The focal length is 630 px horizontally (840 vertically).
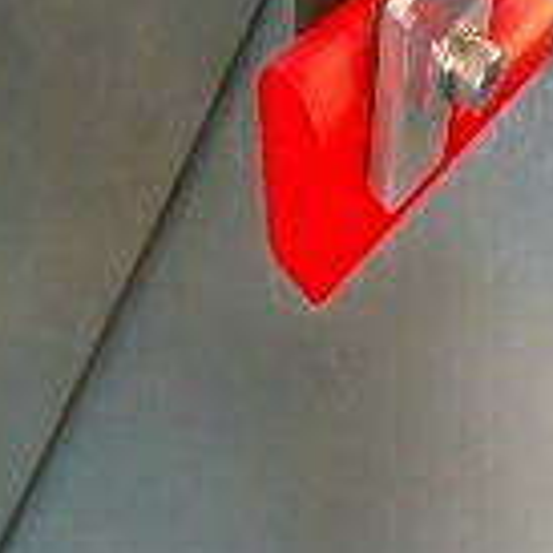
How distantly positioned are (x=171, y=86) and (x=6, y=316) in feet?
0.355

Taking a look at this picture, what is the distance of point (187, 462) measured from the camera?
0.236 metres

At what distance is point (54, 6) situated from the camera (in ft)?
0.834

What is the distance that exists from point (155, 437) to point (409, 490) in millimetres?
95

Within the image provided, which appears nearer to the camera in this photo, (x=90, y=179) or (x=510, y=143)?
(x=90, y=179)

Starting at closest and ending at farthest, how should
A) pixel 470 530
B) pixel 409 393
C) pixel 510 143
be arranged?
pixel 470 530 < pixel 409 393 < pixel 510 143

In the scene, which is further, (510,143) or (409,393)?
(510,143)

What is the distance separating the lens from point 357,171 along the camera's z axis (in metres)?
0.141

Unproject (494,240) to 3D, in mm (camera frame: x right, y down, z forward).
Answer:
(97, -12, 274)

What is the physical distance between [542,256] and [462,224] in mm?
36

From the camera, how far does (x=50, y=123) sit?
248 millimetres

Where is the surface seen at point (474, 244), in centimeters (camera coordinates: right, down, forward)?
(8.8, -1.1, 27.4)

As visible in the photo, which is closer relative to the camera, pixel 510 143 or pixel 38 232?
pixel 38 232

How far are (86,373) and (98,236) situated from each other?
0.041 meters

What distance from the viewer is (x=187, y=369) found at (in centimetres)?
25.3

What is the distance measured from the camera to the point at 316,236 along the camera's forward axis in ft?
0.476

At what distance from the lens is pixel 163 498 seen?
0.230 meters

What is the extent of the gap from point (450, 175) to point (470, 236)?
0.091 feet

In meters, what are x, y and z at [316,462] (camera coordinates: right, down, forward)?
(0.015, 0.051, 0.234)

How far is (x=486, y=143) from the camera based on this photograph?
300 millimetres

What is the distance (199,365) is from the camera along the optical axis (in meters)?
0.253

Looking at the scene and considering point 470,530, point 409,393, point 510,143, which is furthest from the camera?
point 510,143

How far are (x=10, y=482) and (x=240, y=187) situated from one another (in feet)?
0.432
